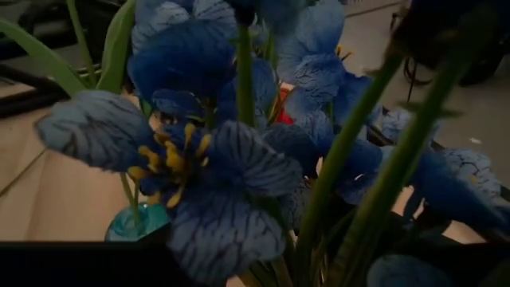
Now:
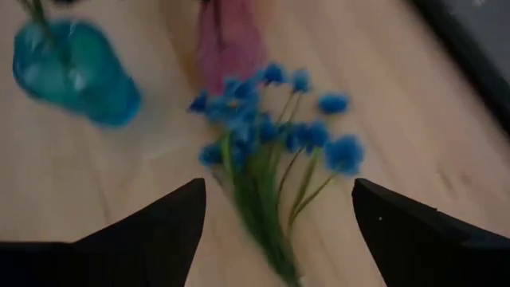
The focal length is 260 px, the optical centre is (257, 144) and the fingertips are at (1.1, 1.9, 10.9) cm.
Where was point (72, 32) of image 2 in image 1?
[147, 207]
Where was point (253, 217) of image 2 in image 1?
out of view
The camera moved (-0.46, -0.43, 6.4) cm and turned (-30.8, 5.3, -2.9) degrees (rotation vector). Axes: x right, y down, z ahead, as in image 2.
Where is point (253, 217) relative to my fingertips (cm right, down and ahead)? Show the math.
In image 1: out of view, so can't triangulate
Estimated depth ≈ 23.0 cm
Right of the camera = (x - centre x) · depth / focal length = (253 - 257) · 23.0 / 260 = -0.4 cm
Down from the camera = (y - centre y) · depth / focal length = (217 - 144) · 23.0 / 260 = 6.5 cm
Offset = (right, down, depth) - fingertips = (-0.4, 6.5, 23.0) - (1.1, 1.9, 10.9) = (-1.5, 4.6, 12.1) cm
Would the fingertips close on that exact spot? no
